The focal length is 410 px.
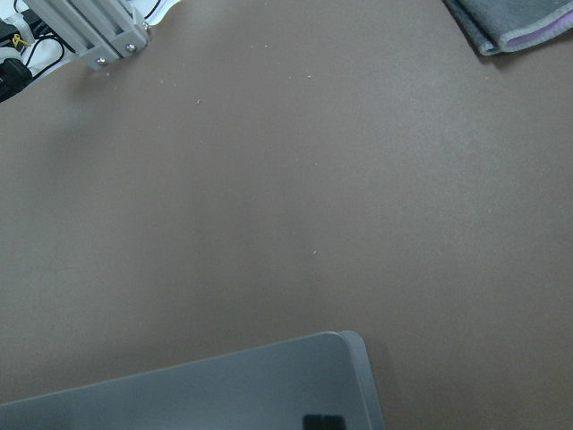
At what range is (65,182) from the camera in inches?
14.69

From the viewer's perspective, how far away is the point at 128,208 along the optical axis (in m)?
0.337

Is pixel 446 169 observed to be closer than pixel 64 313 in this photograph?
Yes

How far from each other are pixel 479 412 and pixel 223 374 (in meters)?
0.143

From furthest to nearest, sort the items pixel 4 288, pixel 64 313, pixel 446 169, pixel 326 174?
pixel 4 288 → pixel 64 313 → pixel 326 174 → pixel 446 169

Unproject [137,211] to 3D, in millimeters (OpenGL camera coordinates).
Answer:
(-121, 1, -333)

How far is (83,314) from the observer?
1.024 feet

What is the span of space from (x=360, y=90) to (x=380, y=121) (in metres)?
0.032

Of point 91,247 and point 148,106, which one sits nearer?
point 91,247

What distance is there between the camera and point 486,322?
22.3cm

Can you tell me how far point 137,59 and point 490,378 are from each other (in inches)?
15.44

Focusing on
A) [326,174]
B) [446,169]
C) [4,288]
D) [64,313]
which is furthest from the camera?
[4,288]

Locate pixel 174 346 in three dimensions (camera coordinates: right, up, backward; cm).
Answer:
(-7.6, -8.9, -27.8)

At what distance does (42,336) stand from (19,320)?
0.032 metres

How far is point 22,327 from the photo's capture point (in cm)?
32.7

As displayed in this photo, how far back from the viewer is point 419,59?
30.0cm

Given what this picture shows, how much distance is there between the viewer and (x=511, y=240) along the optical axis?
235 millimetres

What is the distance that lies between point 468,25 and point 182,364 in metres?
0.300

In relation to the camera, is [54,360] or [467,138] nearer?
[467,138]

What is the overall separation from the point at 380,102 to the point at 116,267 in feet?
0.765

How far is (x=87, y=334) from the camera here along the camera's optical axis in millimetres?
304

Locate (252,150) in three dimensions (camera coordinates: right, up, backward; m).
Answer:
(-0.027, 0.048, -0.318)

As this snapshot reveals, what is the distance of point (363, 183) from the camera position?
278mm
